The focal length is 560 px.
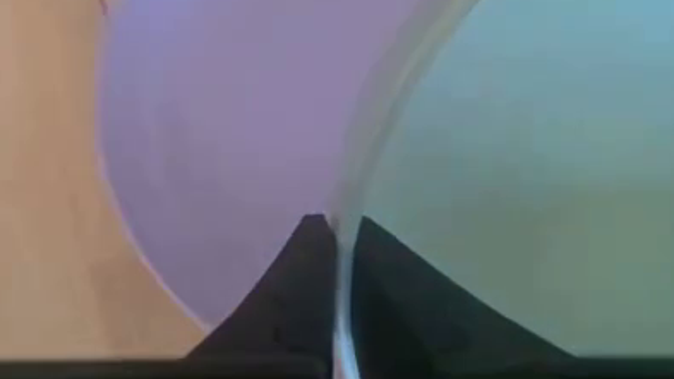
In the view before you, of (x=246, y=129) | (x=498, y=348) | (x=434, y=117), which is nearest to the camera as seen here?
(x=498, y=348)

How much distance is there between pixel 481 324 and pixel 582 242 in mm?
67

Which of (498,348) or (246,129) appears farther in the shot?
(246,129)

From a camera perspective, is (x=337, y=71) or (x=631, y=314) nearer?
(x=631, y=314)

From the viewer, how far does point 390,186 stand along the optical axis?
117mm

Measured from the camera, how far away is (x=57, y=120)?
26.9cm

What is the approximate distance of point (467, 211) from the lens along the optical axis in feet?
0.399

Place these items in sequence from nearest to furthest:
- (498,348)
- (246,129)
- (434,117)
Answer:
1. (498,348)
2. (434,117)
3. (246,129)

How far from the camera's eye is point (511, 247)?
125 mm

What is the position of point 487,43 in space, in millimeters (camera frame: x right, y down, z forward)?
(30, -29, 112)

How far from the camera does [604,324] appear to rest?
13.2 centimetres

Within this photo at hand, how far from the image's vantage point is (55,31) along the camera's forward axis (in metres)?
0.273

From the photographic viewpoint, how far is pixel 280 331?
6.4 cm

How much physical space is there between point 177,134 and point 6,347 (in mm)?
133

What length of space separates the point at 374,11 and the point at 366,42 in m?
0.016

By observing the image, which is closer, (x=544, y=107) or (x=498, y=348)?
(x=498, y=348)

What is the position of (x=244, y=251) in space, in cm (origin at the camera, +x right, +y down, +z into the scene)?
(-4.3, 2.8, 25.8)

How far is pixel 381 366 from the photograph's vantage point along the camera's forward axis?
0.081 meters

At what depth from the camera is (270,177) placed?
0.862 ft

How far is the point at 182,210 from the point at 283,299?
0.195 meters

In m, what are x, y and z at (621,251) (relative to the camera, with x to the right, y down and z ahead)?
(0.062, 0.013, 0.129)

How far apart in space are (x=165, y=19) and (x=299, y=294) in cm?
22.1

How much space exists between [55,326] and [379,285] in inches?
9.26
